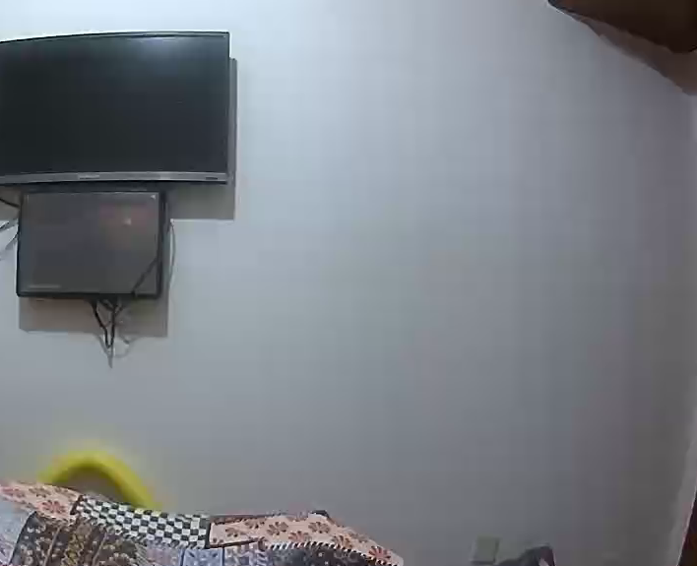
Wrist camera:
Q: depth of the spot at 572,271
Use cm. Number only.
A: 187
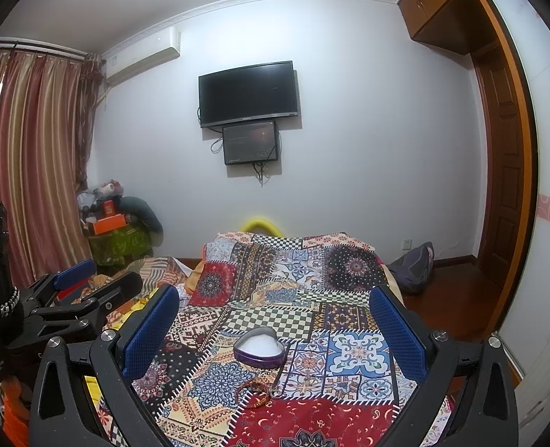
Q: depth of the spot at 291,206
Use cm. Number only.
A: 170
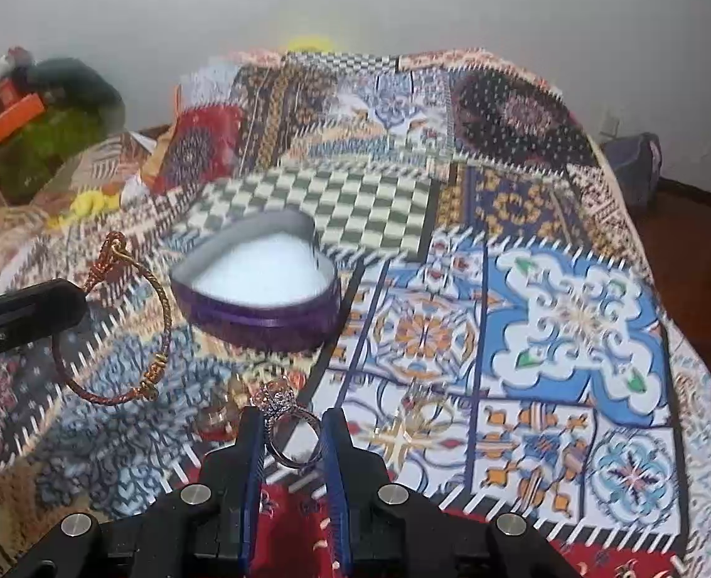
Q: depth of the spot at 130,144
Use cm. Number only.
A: 92
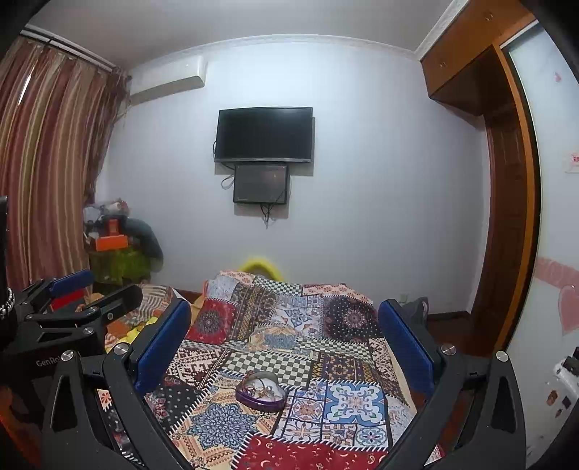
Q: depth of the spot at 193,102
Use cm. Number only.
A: 160
